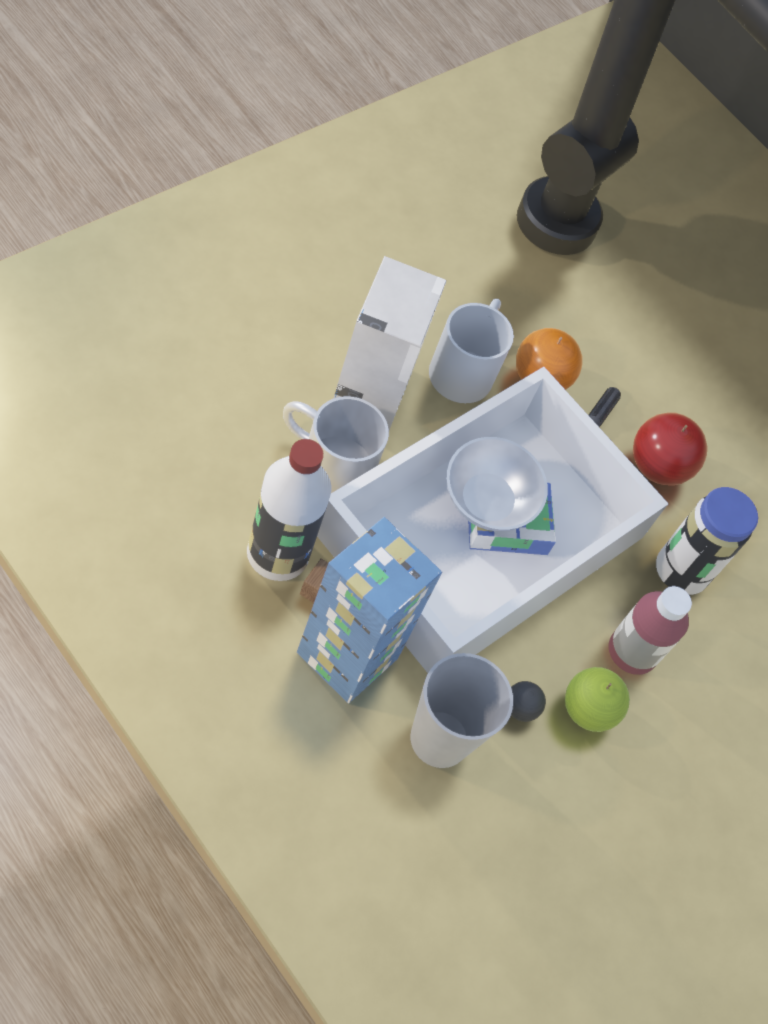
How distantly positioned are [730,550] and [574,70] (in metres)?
0.775

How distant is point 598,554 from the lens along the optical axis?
1.443 metres

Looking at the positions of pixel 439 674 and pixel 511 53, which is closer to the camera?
pixel 439 674

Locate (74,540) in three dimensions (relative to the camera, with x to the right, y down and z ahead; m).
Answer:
(-0.306, 0.028, 1.408)

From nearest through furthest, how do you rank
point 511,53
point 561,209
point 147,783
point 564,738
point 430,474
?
1. point 564,738
2. point 430,474
3. point 561,209
4. point 511,53
5. point 147,783

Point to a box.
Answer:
(367,608)

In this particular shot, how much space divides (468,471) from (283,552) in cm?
23.0

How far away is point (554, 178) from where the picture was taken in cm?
163.5

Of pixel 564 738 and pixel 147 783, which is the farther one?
pixel 147 783

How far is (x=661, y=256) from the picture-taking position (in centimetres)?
174.9

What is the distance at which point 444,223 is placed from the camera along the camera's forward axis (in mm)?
1706

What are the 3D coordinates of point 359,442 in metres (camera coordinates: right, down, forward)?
(-0.026, -0.074, 1.521)

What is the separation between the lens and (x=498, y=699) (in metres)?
1.316

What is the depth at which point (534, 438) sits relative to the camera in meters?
1.575

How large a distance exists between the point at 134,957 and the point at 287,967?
0.869 m

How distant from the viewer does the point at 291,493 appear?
1.301 meters

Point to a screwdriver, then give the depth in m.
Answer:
(605, 405), 1.598 m

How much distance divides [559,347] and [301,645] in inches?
17.72

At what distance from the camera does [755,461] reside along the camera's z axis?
1.624m
